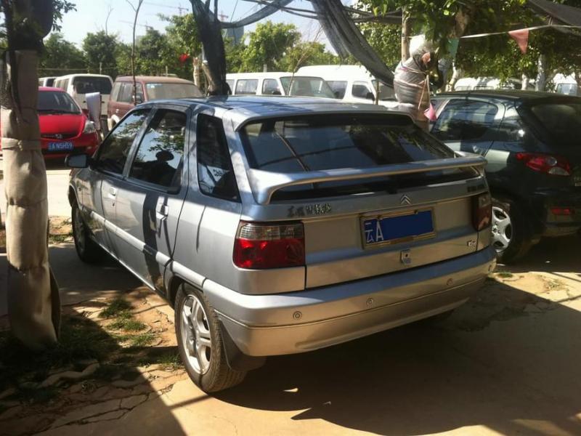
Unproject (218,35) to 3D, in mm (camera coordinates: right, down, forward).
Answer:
(-796, -2033, 6250)

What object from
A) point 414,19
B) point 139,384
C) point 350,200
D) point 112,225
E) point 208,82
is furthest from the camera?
point 208,82

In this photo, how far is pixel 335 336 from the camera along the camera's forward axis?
283cm

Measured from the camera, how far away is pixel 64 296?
480 cm

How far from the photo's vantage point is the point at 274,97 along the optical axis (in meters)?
4.03

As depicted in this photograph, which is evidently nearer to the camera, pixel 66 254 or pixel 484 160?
pixel 484 160

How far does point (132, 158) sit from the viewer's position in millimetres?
4176

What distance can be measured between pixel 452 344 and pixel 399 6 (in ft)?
10.6

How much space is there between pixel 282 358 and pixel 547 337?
6.21 feet

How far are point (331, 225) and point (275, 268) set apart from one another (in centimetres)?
36

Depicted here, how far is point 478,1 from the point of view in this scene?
5355 millimetres

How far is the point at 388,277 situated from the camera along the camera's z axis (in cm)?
295

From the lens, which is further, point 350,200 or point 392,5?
point 392,5

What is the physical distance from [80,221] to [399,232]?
11.9ft

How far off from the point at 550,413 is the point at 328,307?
1.38 metres

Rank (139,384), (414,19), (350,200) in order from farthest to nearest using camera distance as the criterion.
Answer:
(414,19) > (139,384) > (350,200)

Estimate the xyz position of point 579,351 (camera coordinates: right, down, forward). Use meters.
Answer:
(1.93, 0.89, 3.75)

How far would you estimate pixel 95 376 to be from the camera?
3.44 m

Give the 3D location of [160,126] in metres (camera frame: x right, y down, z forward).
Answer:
(-0.93, -0.65, 4.00)

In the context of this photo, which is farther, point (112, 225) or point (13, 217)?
point (112, 225)

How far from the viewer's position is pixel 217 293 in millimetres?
2854

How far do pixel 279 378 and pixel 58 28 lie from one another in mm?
2707

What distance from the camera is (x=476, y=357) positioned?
3.66 meters
